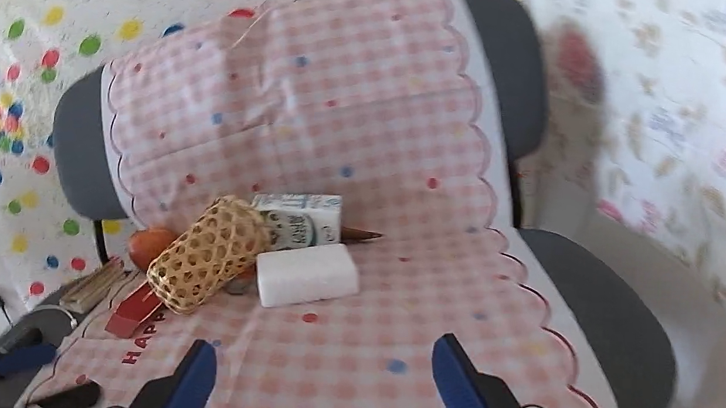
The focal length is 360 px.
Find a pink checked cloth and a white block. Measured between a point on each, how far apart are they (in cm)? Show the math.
Pink checked cloth: at (351, 95), depth ≈ 43.1 cm
White block: at (318, 272), depth ≈ 36.7 cm
Difference across the image ≈ 22.6 cm
Depth difference = 43.1 - 36.7 = 6.4 cm
Total distance = sqrt(difference across the image^2 + depth difference^2) = sqrt(22.6^2 + 6.4^2) = 23.5 cm
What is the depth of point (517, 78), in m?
0.388
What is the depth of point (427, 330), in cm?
31.2
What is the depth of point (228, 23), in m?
0.422
